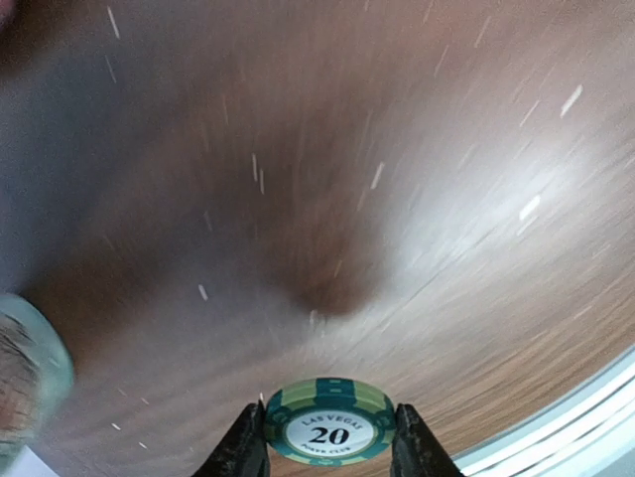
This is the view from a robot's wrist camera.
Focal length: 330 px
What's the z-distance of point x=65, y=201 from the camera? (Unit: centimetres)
12.8
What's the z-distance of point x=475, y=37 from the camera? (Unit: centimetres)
10.1
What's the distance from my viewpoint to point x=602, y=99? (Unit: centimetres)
10.3
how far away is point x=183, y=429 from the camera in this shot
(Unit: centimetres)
17.0
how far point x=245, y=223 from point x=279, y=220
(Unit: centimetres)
1.4
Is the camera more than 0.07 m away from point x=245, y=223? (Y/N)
Y
